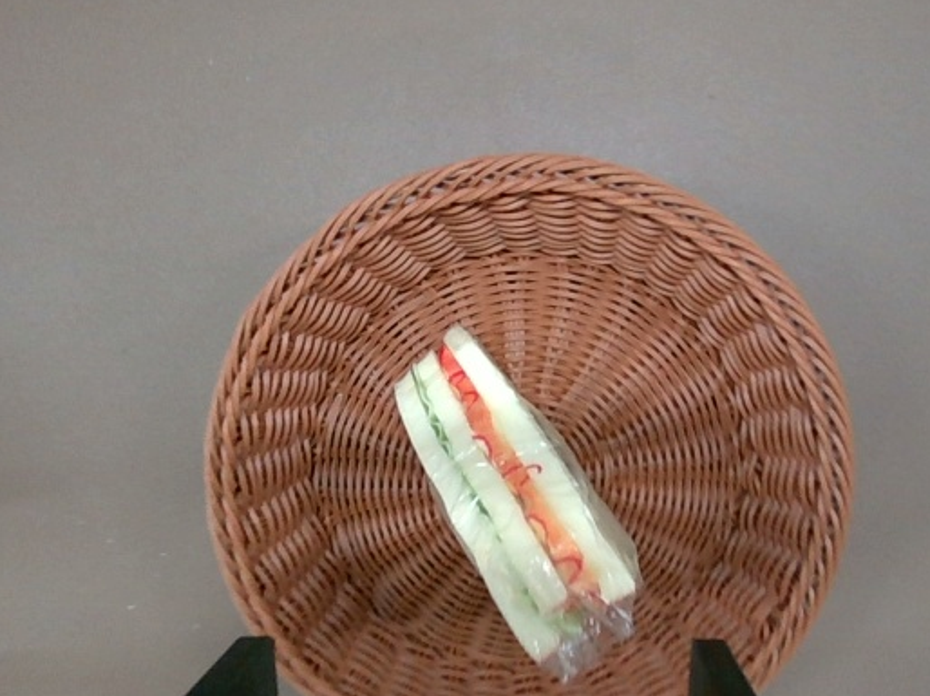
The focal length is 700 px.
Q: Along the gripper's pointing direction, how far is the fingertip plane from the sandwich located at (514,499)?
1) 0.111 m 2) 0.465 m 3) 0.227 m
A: 1) 0.111 m
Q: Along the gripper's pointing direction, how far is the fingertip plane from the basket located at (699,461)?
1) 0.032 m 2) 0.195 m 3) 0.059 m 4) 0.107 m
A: 2) 0.195 m
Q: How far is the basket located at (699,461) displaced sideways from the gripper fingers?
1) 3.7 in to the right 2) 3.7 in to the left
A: 1) 3.7 in to the right
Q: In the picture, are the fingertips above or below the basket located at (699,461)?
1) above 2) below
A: 2) below
